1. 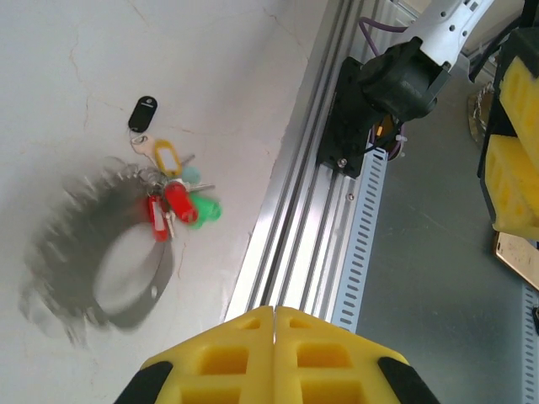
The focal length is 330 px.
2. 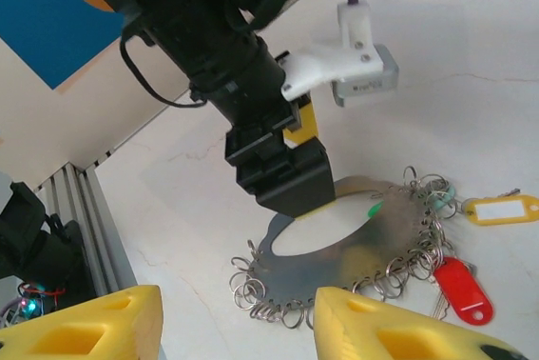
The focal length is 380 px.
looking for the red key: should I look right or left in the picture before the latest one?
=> left
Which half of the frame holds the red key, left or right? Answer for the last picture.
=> right
